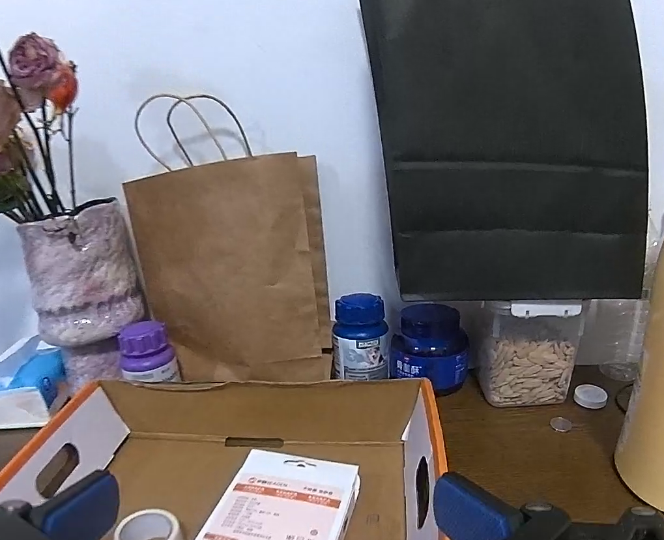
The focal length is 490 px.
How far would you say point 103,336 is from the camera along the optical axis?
1.579ft

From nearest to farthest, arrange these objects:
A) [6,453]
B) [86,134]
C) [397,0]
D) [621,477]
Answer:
[621,477]
[397,0]
[6,453]
[86,134]

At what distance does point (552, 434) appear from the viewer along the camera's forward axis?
42.1 cm

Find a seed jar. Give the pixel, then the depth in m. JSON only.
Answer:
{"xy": [531, 354], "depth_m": 0.459}

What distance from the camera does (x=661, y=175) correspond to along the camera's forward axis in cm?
49.3

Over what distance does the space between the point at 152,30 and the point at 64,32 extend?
12.8 centimetres

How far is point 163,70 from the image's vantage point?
0.515 m

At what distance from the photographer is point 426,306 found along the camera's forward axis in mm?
543

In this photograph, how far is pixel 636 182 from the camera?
0.390 metres

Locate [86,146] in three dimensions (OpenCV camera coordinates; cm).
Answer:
(-30.0, -16.8, 54.3)

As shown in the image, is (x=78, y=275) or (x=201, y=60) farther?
(x=201, y=60)

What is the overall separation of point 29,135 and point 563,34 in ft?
1.810

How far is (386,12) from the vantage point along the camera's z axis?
0.396 meters

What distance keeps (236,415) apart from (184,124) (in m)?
0.335

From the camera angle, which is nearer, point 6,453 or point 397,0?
point 397,0

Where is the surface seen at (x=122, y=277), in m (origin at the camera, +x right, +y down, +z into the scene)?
(-0.231, 0.003, 0.505)

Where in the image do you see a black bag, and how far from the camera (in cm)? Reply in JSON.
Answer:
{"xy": [511, 139], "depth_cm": 40.6}

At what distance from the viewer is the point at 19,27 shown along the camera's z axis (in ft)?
1.635

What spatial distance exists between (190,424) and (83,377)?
6.41 inches
